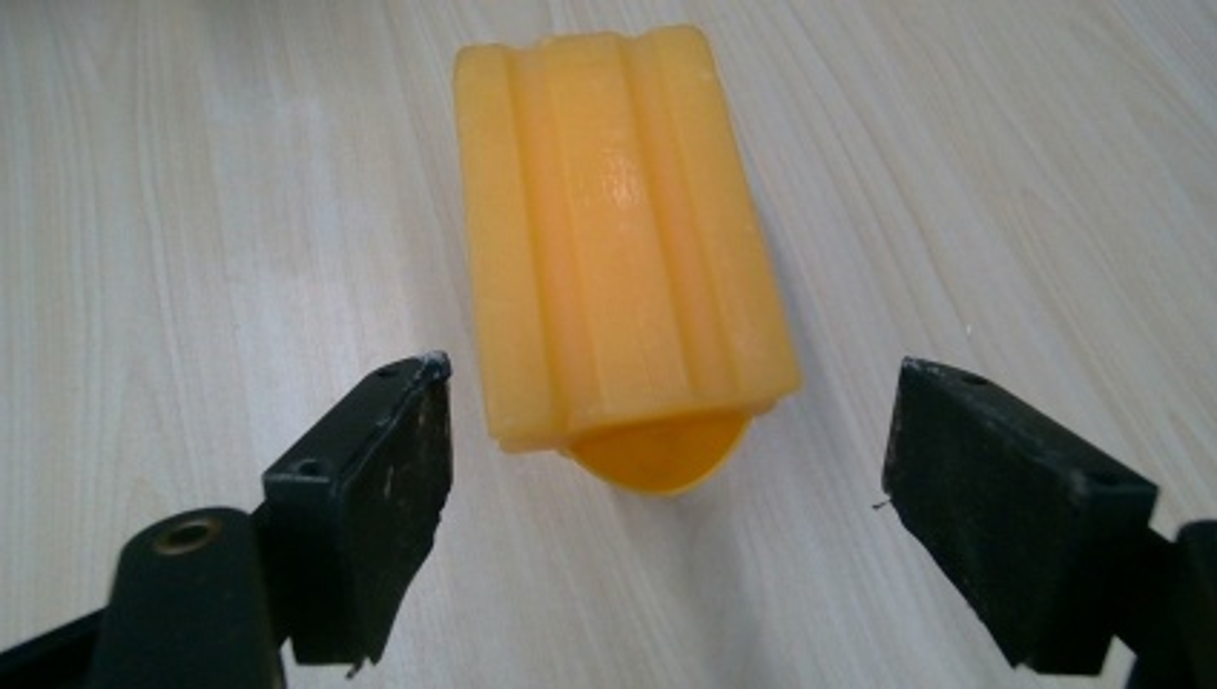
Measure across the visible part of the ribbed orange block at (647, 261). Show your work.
Real size ≈ 7.0 cm
Opposite edges: (474, 279), (766, 249)
Apparent size = √((766 − 474)² + (279 − 249)²) = 294 px
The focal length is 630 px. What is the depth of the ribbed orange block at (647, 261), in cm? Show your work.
Distance from the camera = focal length × real size ÷ apparent size = 630 × 7.0 ÷ 294 = 15.0 cm
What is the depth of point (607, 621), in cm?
20.2
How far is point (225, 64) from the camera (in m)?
0.274
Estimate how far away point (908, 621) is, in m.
0.203
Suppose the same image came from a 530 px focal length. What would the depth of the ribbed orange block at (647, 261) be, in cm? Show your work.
Distance from the camera = focal length × real size ÷ apparent size = 530 × 7.0 ÷ 294 = 12.6 cm
